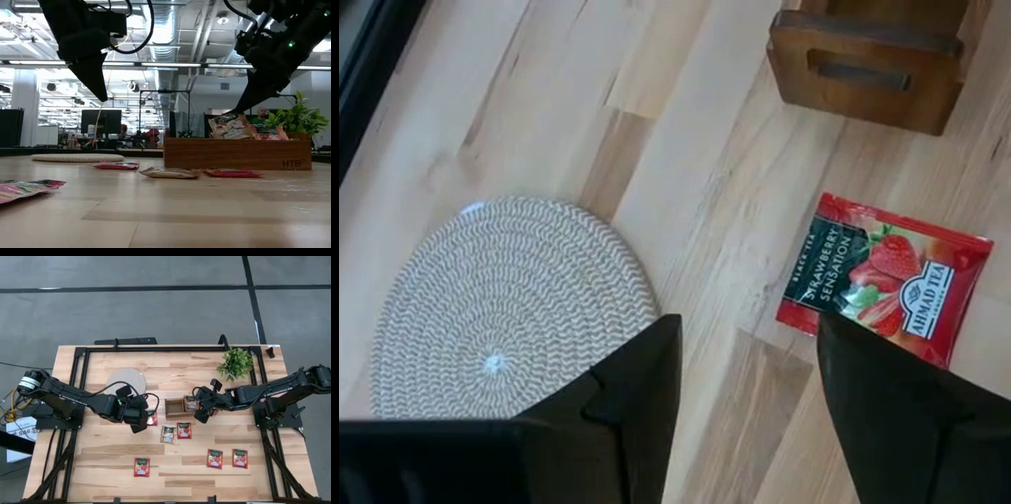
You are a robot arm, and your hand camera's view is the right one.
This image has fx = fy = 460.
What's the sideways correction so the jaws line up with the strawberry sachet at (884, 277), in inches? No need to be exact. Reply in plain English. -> Around 3 inches to the right.
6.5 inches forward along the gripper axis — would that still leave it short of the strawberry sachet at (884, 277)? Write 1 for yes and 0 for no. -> 0
